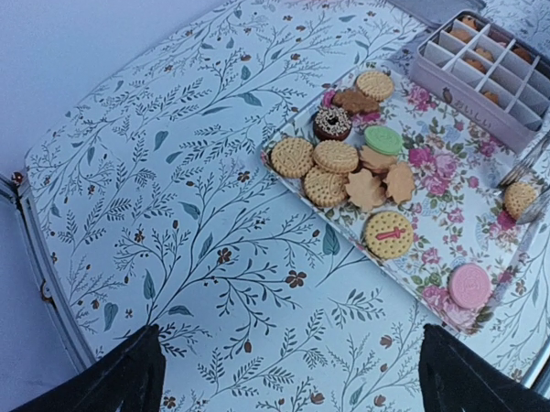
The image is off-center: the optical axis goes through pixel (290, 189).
### Give the position of the golden cookie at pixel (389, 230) in the camera frame (x forward, y left, z up), in centimetres.
(29.0, -9.6, -4.0)

